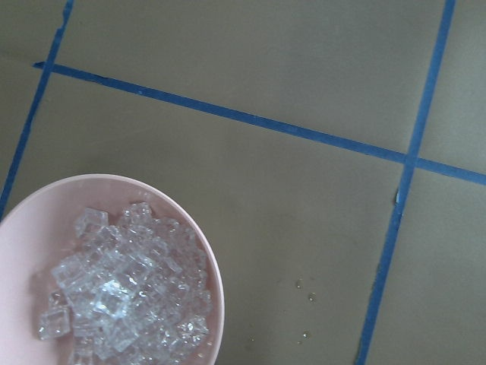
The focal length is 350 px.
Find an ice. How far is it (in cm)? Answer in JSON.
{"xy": [55, 326], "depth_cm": 32.1}
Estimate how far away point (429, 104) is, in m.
0.353
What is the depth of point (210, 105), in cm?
37.3
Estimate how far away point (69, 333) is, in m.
0.322
